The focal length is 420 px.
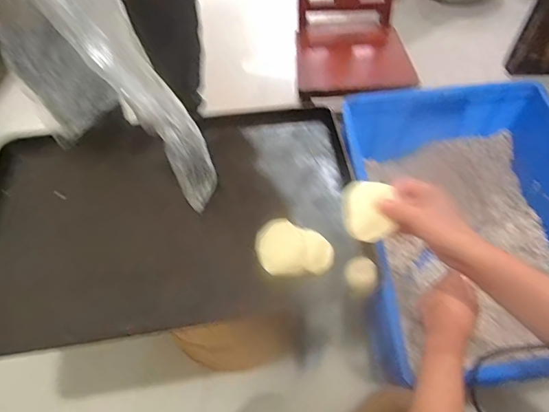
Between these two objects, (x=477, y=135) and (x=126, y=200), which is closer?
(x=126, y=200)

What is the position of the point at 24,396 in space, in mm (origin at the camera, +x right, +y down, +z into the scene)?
(-512, 393, 932)

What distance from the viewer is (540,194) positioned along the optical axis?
2.565ft

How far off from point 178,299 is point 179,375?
0.982ft

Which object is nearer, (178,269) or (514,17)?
(178,269)

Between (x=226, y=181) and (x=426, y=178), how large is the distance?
0.44 m

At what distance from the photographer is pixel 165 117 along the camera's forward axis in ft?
1.87

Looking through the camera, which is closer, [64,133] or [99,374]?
[64,133]

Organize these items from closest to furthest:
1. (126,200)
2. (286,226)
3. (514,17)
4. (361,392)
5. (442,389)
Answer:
(442,389)
(361,392)
(286,226)
(126,200)
(514,17)

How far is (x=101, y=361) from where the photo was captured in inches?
35.37

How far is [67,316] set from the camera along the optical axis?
632 millimetres

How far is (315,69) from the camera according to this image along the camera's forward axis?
116.9 cm

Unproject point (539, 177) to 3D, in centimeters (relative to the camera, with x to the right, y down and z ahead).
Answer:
(51.6, -5.5, 78.1)

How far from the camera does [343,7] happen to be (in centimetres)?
115.3

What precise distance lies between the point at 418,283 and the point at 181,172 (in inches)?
19.61

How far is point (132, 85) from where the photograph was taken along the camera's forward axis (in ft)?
1.79

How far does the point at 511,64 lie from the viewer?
4.717ft

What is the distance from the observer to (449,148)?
879 millimetres

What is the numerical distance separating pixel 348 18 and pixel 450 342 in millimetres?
966

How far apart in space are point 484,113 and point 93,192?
739 mm

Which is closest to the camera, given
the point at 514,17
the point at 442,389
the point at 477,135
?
the point at 442,389

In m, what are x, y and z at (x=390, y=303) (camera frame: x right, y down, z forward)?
(0.166, 0.139, 0.590)

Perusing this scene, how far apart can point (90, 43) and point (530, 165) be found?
780mm
